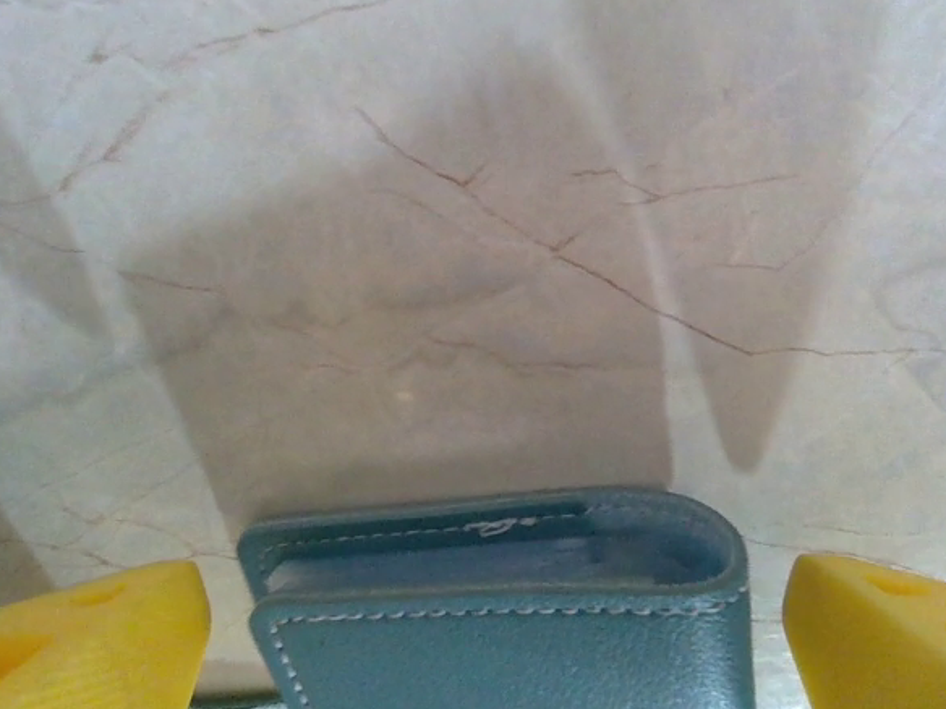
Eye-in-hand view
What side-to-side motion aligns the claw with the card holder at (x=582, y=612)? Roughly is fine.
right 1 cm

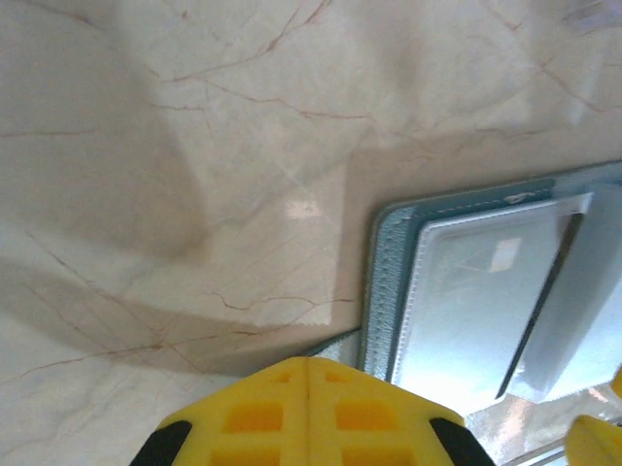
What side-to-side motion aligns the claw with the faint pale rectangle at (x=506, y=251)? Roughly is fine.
right 6 cm

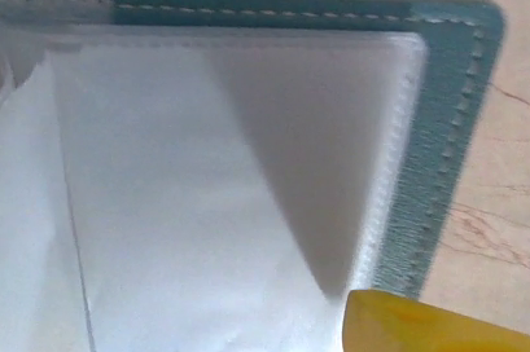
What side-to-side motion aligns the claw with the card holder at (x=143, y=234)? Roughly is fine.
left 1 cm

